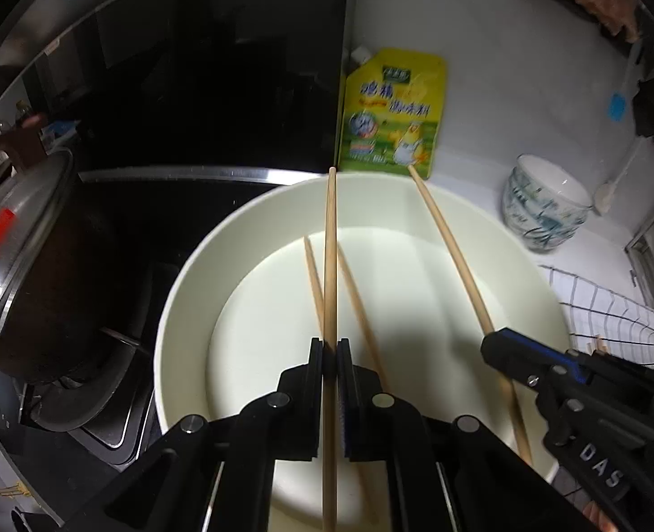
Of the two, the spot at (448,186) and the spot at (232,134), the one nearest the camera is the spot at (232,134).
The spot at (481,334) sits 21.0 centimeters from the camera.
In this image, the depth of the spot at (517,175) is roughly 26.6 centimeters.
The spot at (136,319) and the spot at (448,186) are 40.8 centimeters apart.
